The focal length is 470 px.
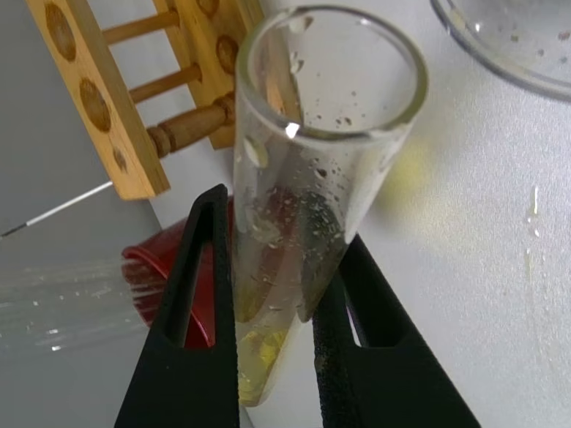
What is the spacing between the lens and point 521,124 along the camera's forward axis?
0.17 metres

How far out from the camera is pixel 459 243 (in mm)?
205

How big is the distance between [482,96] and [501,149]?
0.02m

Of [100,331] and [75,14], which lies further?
[100,331]

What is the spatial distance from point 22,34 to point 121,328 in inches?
10.19

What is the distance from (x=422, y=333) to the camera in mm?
245

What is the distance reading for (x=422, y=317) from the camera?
241 mm

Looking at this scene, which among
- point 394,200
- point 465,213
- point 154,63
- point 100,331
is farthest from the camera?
point 100,331

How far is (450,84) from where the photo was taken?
0.575 ft

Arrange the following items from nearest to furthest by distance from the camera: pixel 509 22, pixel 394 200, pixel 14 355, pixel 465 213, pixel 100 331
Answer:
1. pixel 509 22
2. pixel 465 213
3. pixel 394 200
4. pixel 14 355
5. pixel 100 331

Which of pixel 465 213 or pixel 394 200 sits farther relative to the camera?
pixel 394 200

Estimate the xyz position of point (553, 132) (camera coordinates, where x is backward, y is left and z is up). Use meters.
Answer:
(-0.160, -0.084, 0.026)

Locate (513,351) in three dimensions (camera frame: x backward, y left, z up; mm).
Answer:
(-211, -95, -58)

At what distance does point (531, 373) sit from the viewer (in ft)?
0.69

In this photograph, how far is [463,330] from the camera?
0.739 ft

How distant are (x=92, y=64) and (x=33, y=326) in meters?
0.28

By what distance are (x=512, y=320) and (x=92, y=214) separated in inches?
12.56

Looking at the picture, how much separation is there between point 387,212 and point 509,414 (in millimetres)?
109

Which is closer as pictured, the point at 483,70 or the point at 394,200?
the point at 483,70

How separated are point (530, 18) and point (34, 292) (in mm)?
367

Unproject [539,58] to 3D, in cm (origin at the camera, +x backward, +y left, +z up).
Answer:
(-12.0, -6.0, 3.7)

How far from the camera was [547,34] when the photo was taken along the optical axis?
12.7 centimetres

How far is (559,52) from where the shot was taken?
122 millimetres
